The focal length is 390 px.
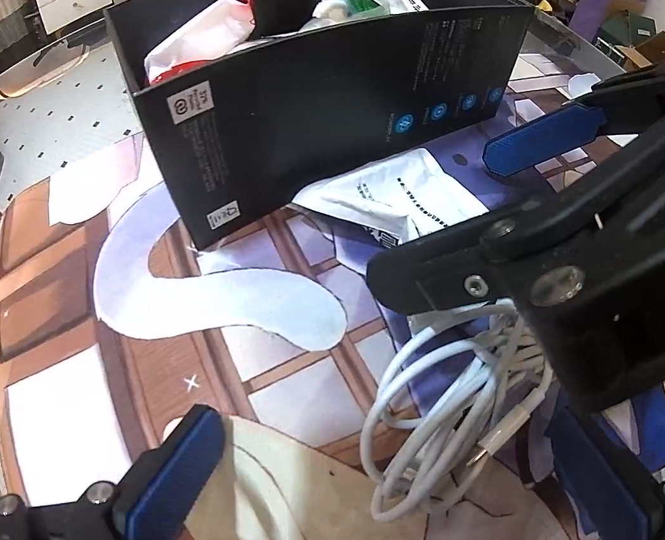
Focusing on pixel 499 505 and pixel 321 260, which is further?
pixel 321 260

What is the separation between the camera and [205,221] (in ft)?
0.461

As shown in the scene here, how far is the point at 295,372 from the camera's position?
12.6 centimetres

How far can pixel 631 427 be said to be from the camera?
110mm

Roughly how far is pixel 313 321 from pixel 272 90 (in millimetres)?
79

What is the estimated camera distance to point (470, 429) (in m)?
0.094

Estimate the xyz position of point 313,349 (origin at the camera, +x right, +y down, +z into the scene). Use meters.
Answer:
(-0.007, 0.027, 0.131)

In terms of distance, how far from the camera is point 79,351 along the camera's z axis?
0.129 m

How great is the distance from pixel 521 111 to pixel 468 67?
0.249ft

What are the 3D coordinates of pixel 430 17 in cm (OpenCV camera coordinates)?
(3.2, -9.4, 12.0)

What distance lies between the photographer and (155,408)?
11.9 centimetres

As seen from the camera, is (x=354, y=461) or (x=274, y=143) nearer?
(x=354, y=461)

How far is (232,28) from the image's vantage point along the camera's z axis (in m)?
0.149

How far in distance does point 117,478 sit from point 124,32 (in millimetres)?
199

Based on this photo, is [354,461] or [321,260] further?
[321,260]

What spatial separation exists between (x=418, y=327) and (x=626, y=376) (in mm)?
87

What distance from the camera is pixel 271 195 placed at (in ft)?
0.498
